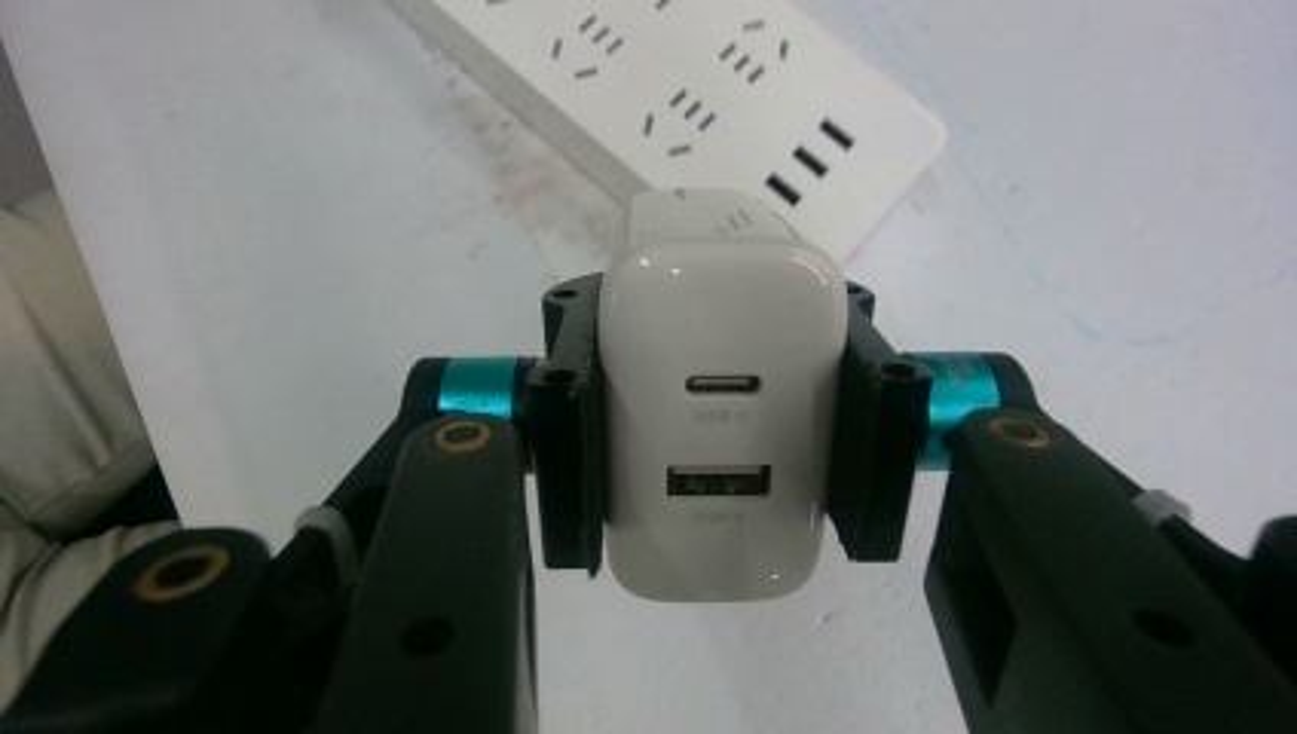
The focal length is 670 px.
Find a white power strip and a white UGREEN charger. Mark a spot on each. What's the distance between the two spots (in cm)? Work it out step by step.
White power strip: pixel (686, 93), depth: about 22.2 cm
White UGREEN charger: pixel (723, 295), depth: about 8.7 cm
Offset across the image: about 8.2 cm
Depth offset = 22.2 - 8.7 = 13.5 cm
Total distance = sqrt(offset across the image^2 + depth offset^2) = sqrt(8.2^2 + 13.5^2) = 15.8 cm
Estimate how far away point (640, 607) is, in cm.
21.3
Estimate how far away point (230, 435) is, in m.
0.220
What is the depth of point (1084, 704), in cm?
4.8
